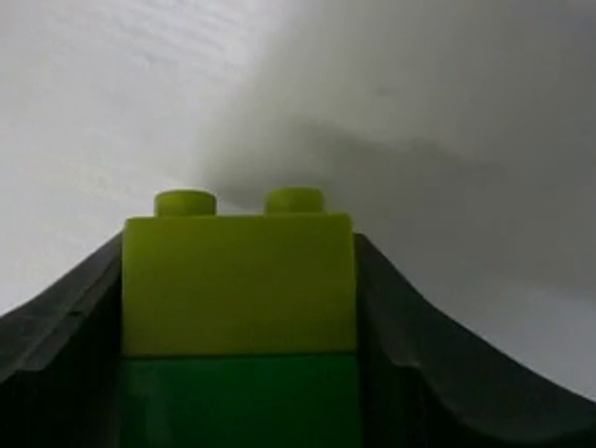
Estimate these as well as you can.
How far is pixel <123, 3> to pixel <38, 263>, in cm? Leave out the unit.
7.0
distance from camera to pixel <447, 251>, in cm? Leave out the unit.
15.1
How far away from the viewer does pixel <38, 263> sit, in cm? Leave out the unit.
18.6
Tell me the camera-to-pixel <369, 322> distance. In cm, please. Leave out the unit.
11.1
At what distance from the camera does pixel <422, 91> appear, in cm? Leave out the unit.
13.5
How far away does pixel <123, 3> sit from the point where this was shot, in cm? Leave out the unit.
14.3
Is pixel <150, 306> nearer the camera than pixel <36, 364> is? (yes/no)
No
